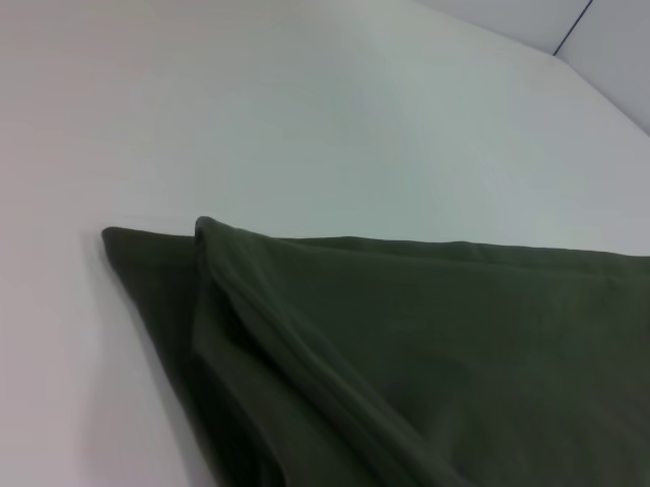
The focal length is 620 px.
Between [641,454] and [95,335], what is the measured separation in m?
0.28

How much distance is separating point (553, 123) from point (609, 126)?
15.7 cm

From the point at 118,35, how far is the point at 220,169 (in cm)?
14.5

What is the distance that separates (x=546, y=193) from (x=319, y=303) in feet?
1.06

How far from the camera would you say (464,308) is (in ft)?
1.17

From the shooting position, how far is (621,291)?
0.46 metres

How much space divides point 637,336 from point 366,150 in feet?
0.74

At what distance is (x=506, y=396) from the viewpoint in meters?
0.31

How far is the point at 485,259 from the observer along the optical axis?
412mm

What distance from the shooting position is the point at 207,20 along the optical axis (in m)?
0.51

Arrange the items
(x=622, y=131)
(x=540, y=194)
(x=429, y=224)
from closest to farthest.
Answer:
(x=429, y=224), (x=540, y=194), (x=622, y=131)

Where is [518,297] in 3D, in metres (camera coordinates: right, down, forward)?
(0.126, 0.032, 0.391)

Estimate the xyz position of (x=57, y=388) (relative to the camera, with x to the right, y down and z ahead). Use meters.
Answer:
(-0.089, 0.048, 0.214)

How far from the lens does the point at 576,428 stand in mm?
316

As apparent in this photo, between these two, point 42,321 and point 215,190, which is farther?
point 215,190

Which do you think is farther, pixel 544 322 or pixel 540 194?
pixel 540 194

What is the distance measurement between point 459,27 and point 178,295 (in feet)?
2.47

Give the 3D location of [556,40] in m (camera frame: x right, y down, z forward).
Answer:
(0.387, -0.337, 1.016)

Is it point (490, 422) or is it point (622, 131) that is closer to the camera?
point (490, 422)

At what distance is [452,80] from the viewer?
68.1cm

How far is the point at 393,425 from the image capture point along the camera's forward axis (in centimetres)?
25.7

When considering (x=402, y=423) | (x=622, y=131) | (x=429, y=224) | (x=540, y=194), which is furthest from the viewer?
(x=622, y=131)

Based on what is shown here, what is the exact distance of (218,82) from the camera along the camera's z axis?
43.8 cm
